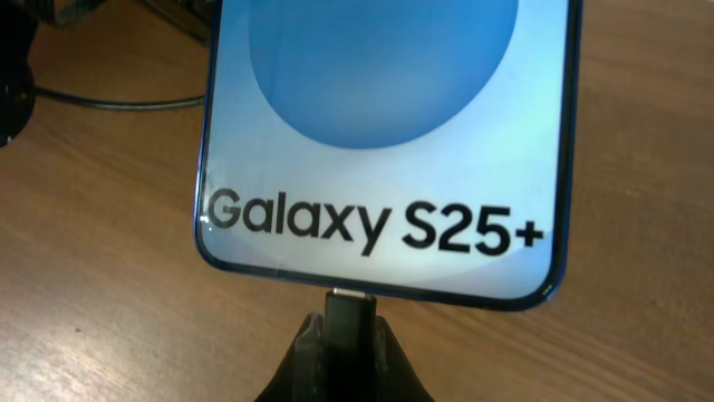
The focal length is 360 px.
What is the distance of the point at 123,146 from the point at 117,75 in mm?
114

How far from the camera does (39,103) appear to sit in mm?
467

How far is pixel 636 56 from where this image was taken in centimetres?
37.6

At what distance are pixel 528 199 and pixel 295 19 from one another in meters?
0.061

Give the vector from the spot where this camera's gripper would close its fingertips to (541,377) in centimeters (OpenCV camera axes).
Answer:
(15.0, 10.7, 19.1)

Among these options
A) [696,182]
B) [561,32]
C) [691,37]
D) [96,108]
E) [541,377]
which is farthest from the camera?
[96,108]

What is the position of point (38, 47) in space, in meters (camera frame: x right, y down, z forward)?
(-0.446, -0.216, 0.507)

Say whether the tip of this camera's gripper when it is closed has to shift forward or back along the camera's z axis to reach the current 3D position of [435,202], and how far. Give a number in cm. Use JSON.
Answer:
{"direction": "back", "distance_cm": 2.5}

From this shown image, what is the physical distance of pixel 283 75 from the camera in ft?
0.262

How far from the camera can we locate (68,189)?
1.353 ft

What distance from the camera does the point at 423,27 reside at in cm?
7.3

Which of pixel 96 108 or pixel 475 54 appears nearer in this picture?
pixel 475 54

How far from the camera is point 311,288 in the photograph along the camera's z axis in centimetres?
33.5

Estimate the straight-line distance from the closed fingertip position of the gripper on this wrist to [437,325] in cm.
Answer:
23.8

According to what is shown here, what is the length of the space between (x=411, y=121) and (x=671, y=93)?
426 millimetres

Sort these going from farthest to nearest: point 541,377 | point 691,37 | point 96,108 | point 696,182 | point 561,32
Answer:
point 96,108
point 691,37
point 696,182
point 541,377
point 561,32

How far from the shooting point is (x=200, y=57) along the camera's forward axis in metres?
0.457

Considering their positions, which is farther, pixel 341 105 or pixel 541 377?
pixel 541 377

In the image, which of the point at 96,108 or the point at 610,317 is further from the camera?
the point at 96,108

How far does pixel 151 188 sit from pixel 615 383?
0.470m

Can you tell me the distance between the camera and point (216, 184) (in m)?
0.082

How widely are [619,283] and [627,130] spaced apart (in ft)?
0.498

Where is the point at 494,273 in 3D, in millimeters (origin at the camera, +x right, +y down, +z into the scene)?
(26, 13, 66)

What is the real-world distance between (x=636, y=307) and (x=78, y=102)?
0.644m

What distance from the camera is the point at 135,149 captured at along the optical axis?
41.9cm

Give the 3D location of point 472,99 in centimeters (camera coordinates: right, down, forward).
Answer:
(2.3, -1.9, 6.9)

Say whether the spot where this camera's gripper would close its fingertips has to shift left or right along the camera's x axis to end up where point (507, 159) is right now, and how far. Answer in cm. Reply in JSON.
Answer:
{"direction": "right", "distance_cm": 2.8}
